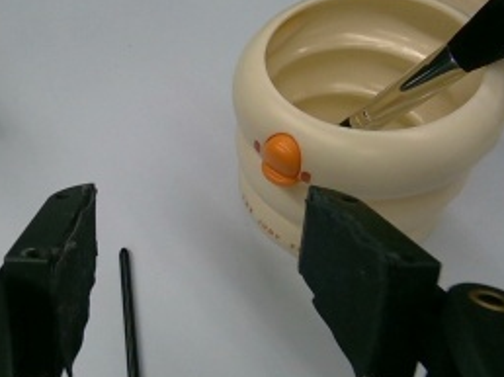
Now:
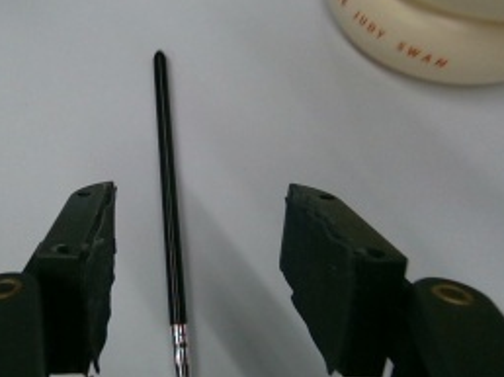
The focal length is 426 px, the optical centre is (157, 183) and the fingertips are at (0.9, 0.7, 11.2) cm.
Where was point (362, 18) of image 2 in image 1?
[264, 224]
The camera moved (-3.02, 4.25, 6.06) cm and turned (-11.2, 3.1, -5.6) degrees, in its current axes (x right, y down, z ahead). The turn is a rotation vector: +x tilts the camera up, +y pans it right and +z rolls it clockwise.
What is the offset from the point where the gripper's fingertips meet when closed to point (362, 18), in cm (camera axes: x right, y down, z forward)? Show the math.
Same point in image 1: (264, 224)
Lens distortion: small
With the camera's turn undone = (264, 224) rotated by (11.2, -3.1, 5.6) degrees = (239, 150)
Disparity in y = 150 - 18 = 132 px
Pixels from centre = 150 - 183 = -33 px
Depth = (focal length * move down - pixels from centre * move ahead) / disparity = (426 * 4.25 - (-33) * 6.06) / 132 = (1810.5 - (-199.98)) / 132 = 2010.48 / 132 = 15.2 cm
Right of the camera = (x - centre x) * depth / focal length = (362 - 157) * 15.2 / 426 = 7.3 cm
Down from the camera = (y - centre y) * depth / focal length = (18 - 183) * 15.2 / 426 = -5.9 cm
From the fingertips = (right, down, depth) - fingertips = (7.3, -5.9, 15.2) - (0.9, 0.7, 11.2) = (6.4, -6.6, 4.0) cm
Is that point where the fingertips would close? no
